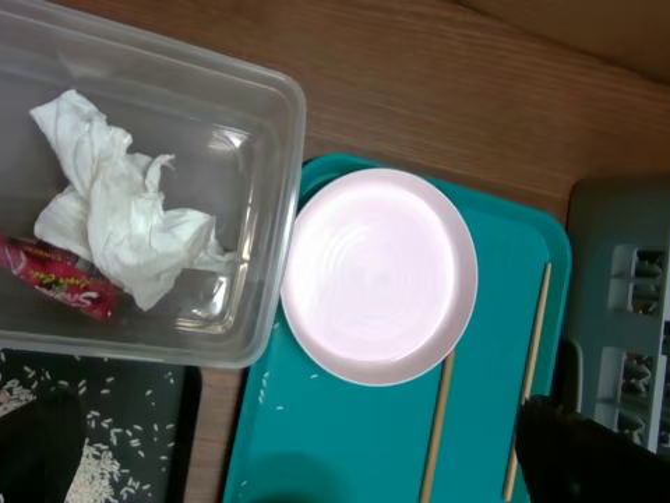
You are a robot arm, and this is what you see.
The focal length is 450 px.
**Question:** Could you check which is nearer to the camera, the spot at (579, 390) or the spot at (11, 287)?
**Answer:** The spot at (11, 287).

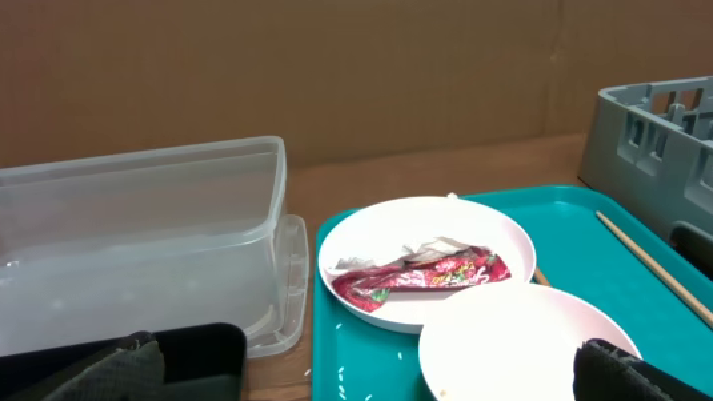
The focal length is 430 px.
**Question:** Could you check which is nearer to the camera, the spot at (75, 352) or the spot at (307, 212)?
**Answer:** The spot at (75, 352).

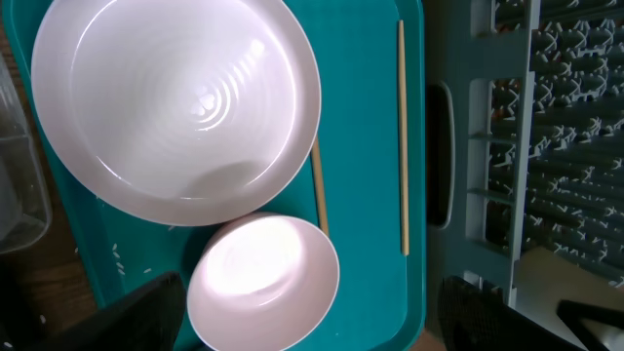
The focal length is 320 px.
**Question:** Could you check which is nearer to the camera, the spot at (510, 24) or the spot at (405, 250)?
**Answer:** The spot at (510, 24).

